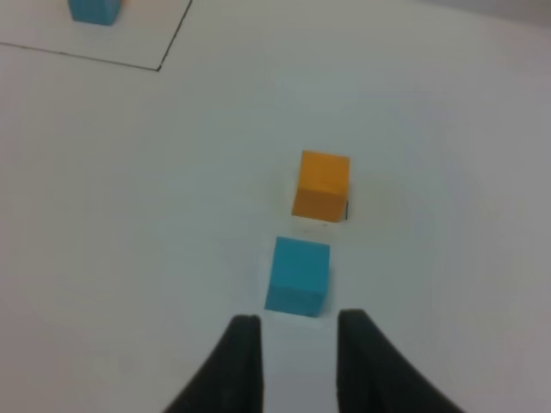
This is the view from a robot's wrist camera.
Project the fingertip-to-blue cube seen at column 299, row 275 vector onto the approach axis: how long is it?
8.5 inches
Is the blue cube seen at column 299, row 275 left or right of the gripper, and by how much?
right by 0.8 inches
Need depth of the orange cube seen at column 323, row 184 from the camera.
16.1 inches
The orange cube seen at column 323, row 184 — left of the gripper or not?
no
